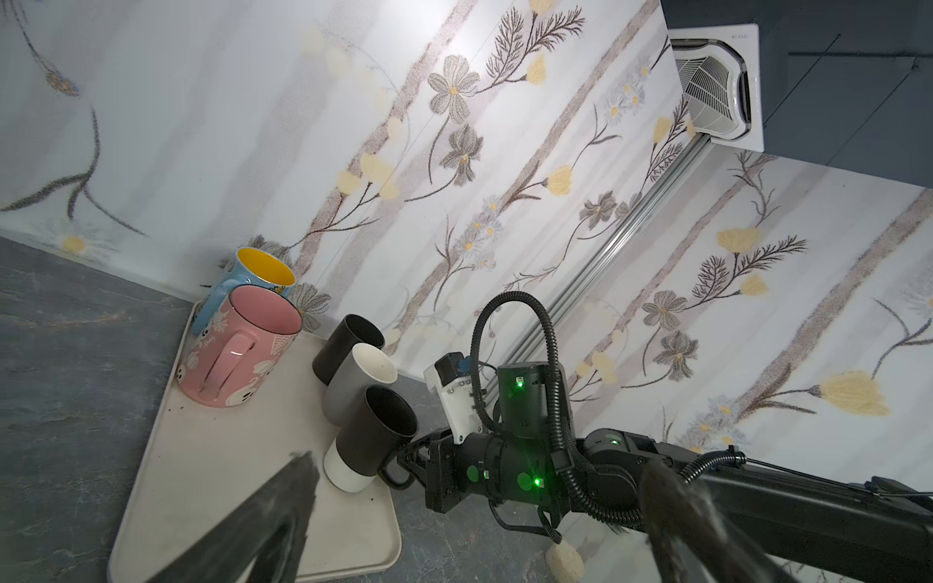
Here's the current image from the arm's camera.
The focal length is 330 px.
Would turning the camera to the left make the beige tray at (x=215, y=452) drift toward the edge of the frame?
No
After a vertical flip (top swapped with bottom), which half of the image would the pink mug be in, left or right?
Left
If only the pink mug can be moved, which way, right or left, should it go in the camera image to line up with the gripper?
Right
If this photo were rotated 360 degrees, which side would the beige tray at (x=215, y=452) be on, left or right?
Left
